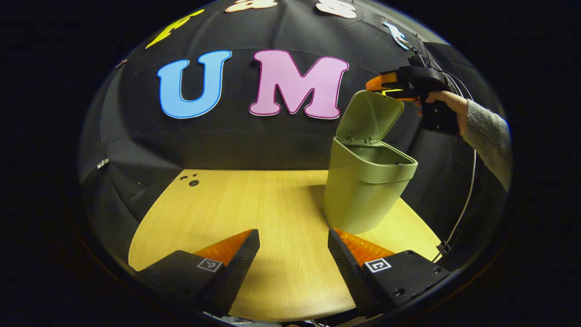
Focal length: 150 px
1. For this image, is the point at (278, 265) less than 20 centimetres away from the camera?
no
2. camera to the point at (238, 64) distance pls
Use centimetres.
36.3
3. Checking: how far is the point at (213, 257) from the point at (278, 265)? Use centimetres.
27.3
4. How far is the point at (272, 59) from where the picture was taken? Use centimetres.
37.0
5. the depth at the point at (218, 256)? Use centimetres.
8.1
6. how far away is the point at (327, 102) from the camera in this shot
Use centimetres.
49.1
